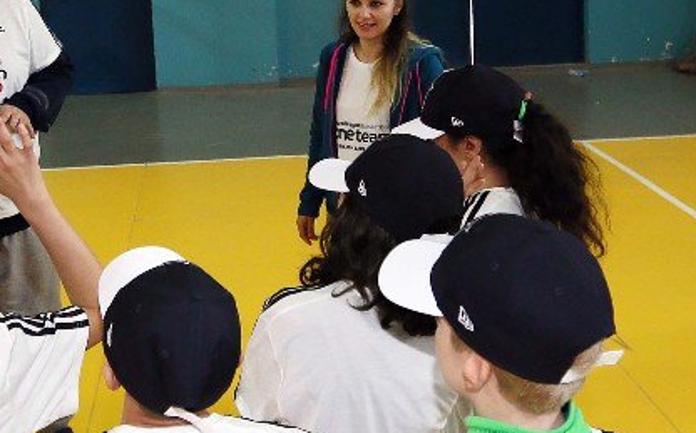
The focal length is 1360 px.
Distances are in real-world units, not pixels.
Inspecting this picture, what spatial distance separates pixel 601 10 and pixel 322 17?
309 centimetres

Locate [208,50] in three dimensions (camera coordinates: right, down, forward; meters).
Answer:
(-1.55, -1.83, 15.08)

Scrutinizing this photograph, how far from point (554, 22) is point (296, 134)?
4.82 metres

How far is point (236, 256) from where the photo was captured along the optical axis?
318 inches

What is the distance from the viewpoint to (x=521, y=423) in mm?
2041

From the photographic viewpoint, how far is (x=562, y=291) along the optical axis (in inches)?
77.5

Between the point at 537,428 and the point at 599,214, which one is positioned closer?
the point at 537,428

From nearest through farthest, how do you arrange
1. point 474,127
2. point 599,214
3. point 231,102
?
point 474,127, point 599,214, point 231,102

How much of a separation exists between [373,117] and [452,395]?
237 centimetres

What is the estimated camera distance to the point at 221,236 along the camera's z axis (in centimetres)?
853

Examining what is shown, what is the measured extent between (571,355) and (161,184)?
8.31 m

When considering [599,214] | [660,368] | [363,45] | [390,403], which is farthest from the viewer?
[599,214]

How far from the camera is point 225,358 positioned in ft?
6.90

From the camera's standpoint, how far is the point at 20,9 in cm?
512

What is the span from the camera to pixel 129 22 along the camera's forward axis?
15.3m

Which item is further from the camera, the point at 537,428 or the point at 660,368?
the point at 660,368

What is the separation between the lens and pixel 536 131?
3.63 metres

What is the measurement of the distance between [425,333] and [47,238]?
0.83 m

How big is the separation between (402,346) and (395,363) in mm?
38

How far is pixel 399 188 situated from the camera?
2.89 m

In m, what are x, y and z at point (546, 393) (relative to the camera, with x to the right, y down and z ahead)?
(0.29, 0.26, 2.02)

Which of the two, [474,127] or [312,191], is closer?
[474,127]

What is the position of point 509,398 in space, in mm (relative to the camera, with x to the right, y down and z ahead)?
(236, 269, 2042)
